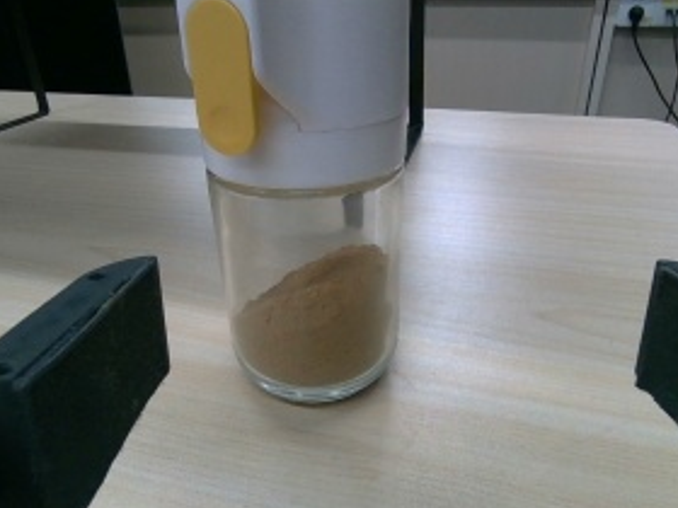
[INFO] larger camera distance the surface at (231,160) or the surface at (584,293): surface at (584,293)
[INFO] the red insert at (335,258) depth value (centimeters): Red insert not found
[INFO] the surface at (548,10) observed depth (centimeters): 133.9
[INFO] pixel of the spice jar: (306,194)
